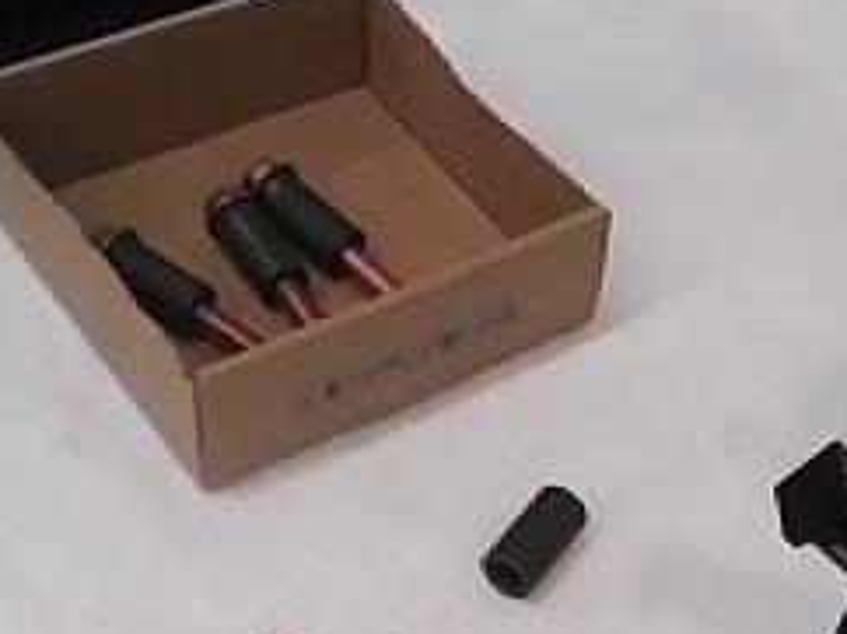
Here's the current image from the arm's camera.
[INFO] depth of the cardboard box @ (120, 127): 60 centimetres.
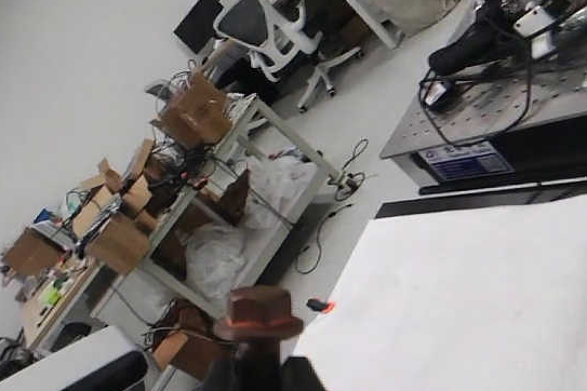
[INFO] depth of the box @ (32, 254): 323 centimetres.
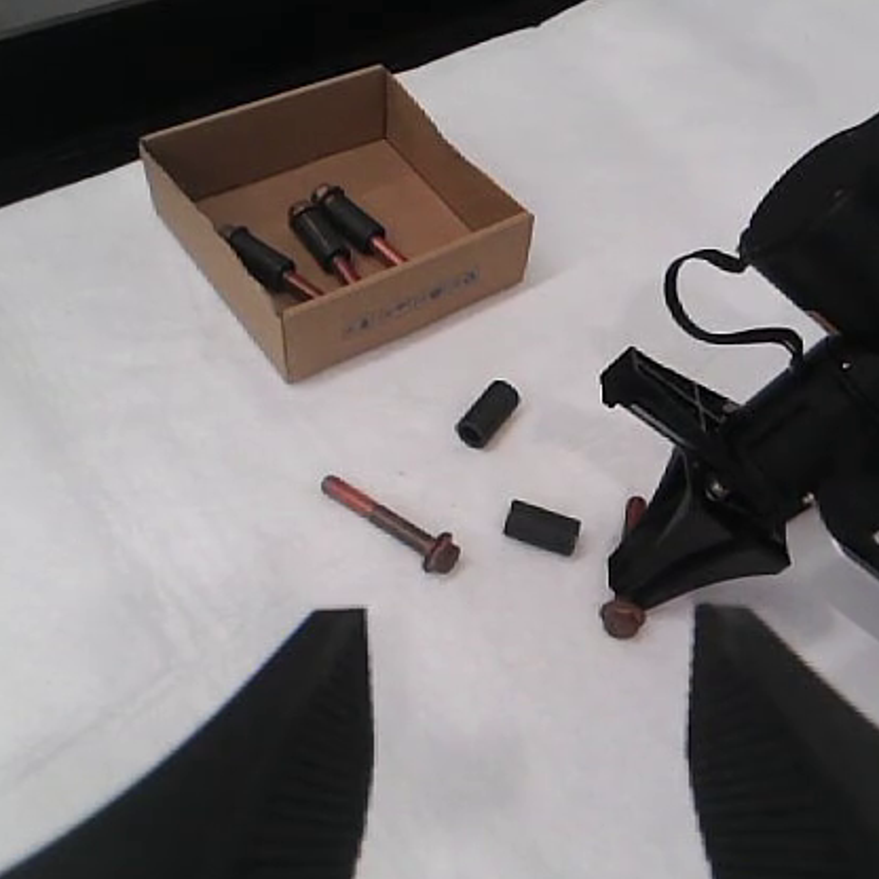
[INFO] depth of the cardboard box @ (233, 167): 60 centimetres.
